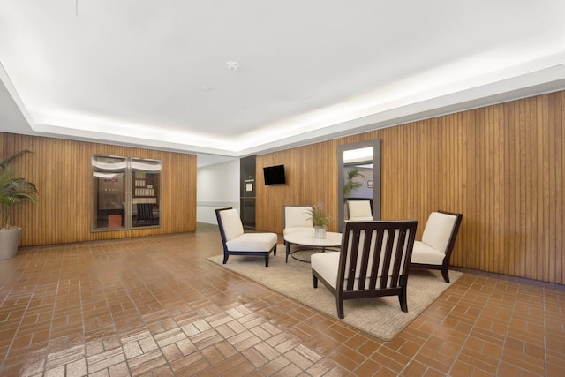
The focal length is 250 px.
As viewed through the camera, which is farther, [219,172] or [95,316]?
[219,172]

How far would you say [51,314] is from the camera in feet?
8.02

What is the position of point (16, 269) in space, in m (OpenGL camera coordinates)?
(-4.17, -1.27, -3.84)

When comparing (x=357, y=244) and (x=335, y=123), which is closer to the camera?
(x=357, y=244)

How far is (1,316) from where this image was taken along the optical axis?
240 cm

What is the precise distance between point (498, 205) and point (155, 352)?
14.9 ft

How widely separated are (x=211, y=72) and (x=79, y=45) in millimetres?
1488

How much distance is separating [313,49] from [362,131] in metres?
2.65

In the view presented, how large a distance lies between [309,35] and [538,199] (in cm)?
365

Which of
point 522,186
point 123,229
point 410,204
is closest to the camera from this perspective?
point 522,186

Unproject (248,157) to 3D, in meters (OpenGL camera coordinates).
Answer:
(-1.17, 1.06, -8.41)

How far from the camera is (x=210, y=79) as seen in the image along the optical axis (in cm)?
371

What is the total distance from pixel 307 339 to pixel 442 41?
11.2 feet

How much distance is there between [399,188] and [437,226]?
3.83ft

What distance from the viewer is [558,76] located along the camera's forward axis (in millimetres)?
2885

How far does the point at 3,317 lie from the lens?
2.38m

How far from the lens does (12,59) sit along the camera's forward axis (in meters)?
3.07

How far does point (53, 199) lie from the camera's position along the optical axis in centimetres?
555

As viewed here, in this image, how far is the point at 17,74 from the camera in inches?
136

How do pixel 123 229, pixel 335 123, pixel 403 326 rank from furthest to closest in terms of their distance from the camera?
pixel 123 229
pixel 335 123
pixel 403 326

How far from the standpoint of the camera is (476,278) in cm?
353

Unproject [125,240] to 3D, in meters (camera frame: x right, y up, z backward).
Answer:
(-4.04, -1.34, -6.32)
